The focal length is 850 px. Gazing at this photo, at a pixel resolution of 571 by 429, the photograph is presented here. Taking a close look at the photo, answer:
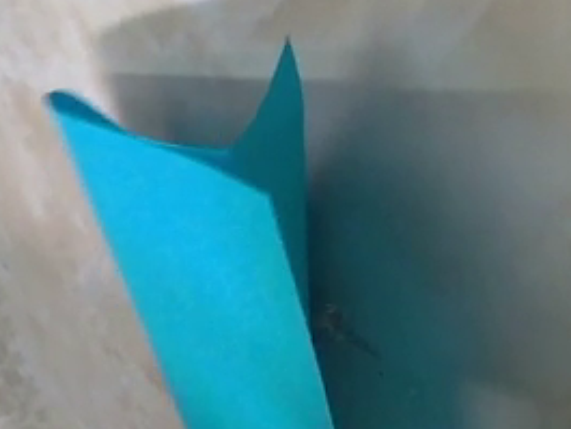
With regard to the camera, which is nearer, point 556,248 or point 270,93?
point 556,248

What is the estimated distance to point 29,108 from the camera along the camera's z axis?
199 millimetres

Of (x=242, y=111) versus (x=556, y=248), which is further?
(x=242, y=111)

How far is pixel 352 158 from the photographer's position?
10.8 cm

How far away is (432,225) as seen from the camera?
0.329ft

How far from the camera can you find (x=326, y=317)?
12.8 cm

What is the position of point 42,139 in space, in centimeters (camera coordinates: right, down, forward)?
(-5.4, -1.7, 20.0)

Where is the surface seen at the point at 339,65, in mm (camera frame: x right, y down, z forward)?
(7, -18, 103)

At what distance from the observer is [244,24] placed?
0.117m

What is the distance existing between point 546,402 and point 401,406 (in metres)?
0.029

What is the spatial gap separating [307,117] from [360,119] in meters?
0.011

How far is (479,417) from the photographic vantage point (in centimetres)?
10.7

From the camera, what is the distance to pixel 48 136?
19.6 cm

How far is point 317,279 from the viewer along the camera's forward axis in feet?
0.414

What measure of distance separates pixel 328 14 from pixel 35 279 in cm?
17.3

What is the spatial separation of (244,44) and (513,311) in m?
0.052
